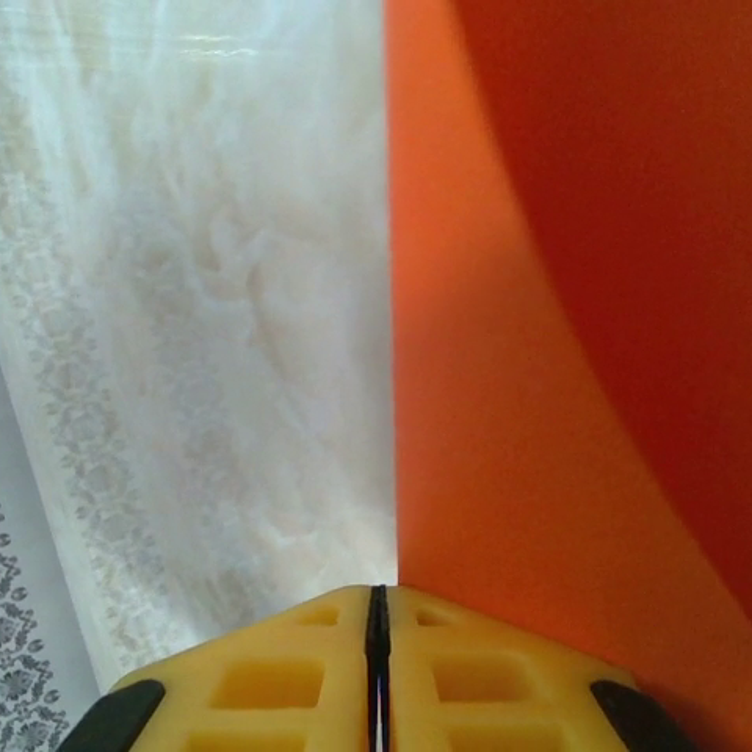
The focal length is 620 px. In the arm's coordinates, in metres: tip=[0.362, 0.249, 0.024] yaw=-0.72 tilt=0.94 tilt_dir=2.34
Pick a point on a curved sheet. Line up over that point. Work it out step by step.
Curved sheet: at (611, 361)
Spot straight below the gripper: (430, 589)
Error right in the picture ≈ 0.027 m
Error up in the picture ≈ 0.048 m
Picture right, in the arm's axes = (cos(yaw), sin(yaw)) = (cos(-0.72), sin(-0.72)) = (0.752, -0.659)
Picture up, in the arm's axes = (-sin(yaw), cos(yaw)) = (0.659, 0.752)
Move = error right × picture right + error up × picture up = 0.027 × (0.752, -0.659) + 0.048 × (0.659, 0.752) = (0.052, 0.018) m
Goal = tip + move = (0.362, 0.249) + (0.052, 0.018) = (0.414, 0.267) m
Length of the move = √(0.052² + 0.018²) = 0.055 m
Lined up already (within 0.02 m)? 0.055 ≥ 0.02, so no
